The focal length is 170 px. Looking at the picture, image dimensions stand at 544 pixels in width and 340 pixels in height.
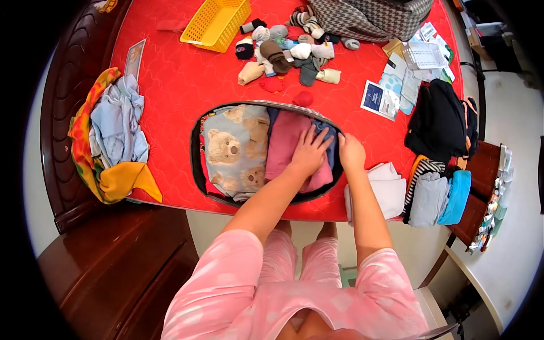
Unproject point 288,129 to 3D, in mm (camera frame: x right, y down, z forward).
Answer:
(1, -145, 531)

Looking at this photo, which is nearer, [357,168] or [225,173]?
[357,168]

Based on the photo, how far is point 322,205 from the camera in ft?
2.354

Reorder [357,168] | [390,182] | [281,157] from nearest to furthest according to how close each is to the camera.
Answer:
[357,168]
[281,157]
[390,182]

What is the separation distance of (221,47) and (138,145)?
0.630m

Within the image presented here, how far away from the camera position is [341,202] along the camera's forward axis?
0.702 meters

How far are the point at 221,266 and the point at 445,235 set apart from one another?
204.5 cm

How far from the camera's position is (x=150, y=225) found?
0.776m

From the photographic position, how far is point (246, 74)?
1.690 ft

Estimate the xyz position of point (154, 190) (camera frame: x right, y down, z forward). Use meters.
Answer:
(-0.722, 0.081, 0.740)

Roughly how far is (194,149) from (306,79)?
0.448m

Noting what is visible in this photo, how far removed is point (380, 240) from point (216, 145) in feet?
1.744

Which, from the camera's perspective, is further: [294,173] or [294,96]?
[294,96]

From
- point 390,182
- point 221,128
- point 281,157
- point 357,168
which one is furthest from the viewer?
point 390,182

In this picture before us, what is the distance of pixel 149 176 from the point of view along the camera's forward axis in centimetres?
71.8

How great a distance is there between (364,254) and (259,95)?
24.13 inches

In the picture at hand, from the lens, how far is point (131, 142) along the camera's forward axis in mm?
593

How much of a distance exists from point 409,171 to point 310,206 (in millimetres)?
488

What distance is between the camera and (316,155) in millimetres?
506

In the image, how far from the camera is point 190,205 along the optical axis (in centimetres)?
77.6

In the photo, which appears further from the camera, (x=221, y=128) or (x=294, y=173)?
(x=221, y=128)

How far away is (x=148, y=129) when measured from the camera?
0.634 meters

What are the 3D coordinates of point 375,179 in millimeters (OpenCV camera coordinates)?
(343, 13, 624)
